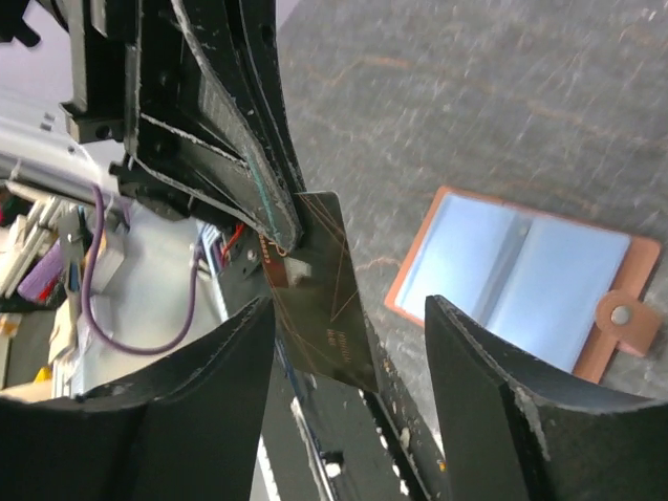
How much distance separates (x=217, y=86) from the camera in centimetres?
16.1

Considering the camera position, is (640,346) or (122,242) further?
(122,242)

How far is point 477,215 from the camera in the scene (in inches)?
12.52

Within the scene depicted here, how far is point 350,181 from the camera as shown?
0.438 meters

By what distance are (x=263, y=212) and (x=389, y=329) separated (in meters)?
0.202

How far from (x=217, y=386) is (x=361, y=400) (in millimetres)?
280

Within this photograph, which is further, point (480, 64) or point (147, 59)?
point (480, 64)

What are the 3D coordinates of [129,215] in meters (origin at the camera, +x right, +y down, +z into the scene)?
(-0.360, -0.062, 0.814)

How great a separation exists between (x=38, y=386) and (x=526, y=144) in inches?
56.50

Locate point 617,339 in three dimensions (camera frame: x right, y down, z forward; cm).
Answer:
(15.3, 4.8, 23.6)

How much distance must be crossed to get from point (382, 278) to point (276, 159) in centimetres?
21.9

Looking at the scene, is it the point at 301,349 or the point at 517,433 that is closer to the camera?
the point at 517,433

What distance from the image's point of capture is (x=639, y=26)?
287 millimetres

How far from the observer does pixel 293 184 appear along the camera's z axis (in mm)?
174

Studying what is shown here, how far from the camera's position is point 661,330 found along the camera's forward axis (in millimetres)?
228

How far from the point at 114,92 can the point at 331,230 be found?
0.353ft

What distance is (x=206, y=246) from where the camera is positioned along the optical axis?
586mm

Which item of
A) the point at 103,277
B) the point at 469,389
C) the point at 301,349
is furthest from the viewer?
the point at 103,277

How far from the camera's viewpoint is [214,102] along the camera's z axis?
6.81 inches

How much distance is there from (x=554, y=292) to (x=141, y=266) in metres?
0.626

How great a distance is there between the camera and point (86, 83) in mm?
176

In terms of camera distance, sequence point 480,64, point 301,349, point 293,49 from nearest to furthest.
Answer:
1. point 301,349
2. point 480,64
3. point 293,49

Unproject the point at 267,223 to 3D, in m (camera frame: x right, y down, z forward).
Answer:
(-0.026, -0.010, 0.179)
